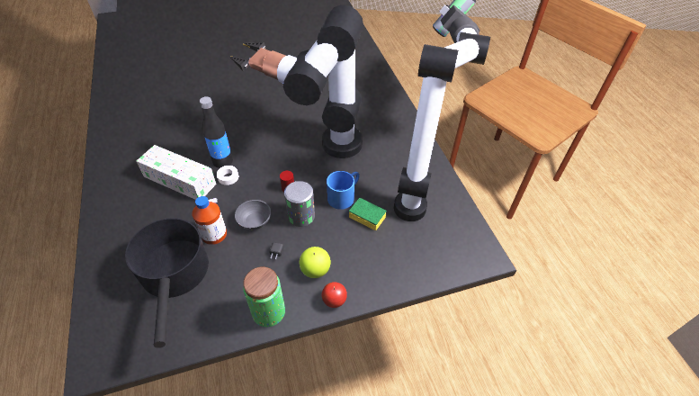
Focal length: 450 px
Query: What distance separates the mug seen at (x=341, y=184) from the camera (m)? Just the number.
Result: 1.30
Query: Need the closer of the bottle seen at (x=215, y=135) and point (x=540, y=89) to the camera.
Result: bottle seen at (x=215, y=135)
Query: Distance of the sponge seen at (x=367, y=213) from the lens (m)? Just the number.
Result: 1.23
